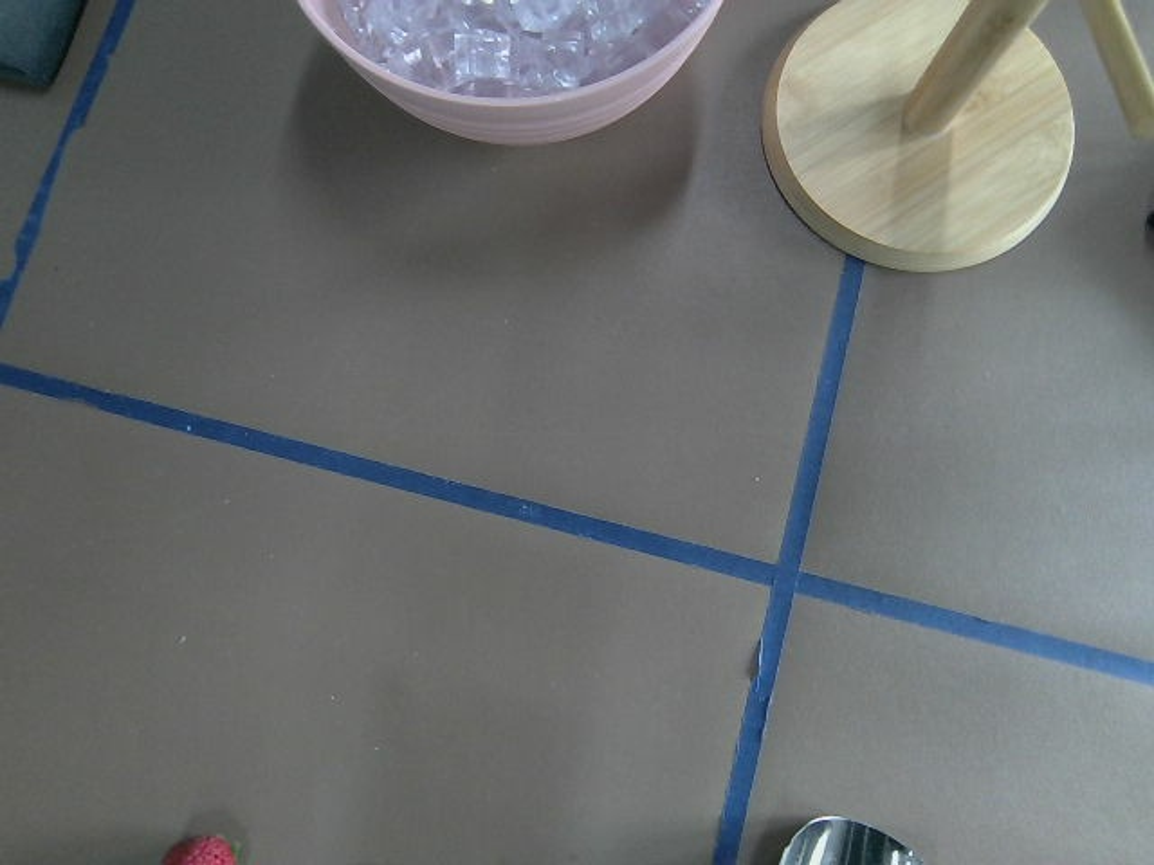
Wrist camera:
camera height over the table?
15.1 inches

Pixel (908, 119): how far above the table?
0.7 inches

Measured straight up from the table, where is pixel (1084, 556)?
0.0 inches

